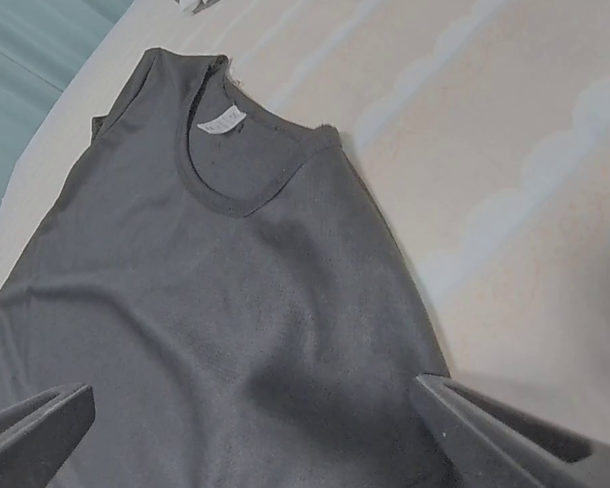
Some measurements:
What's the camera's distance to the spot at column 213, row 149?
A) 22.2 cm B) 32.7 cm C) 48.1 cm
A
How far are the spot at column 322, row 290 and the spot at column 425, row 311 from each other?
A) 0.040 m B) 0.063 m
A
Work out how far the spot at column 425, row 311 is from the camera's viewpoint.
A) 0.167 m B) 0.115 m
B
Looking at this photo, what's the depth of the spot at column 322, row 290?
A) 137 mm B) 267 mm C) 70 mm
A
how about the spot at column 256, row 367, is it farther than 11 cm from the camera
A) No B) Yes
B
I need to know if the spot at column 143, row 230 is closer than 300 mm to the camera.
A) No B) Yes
B
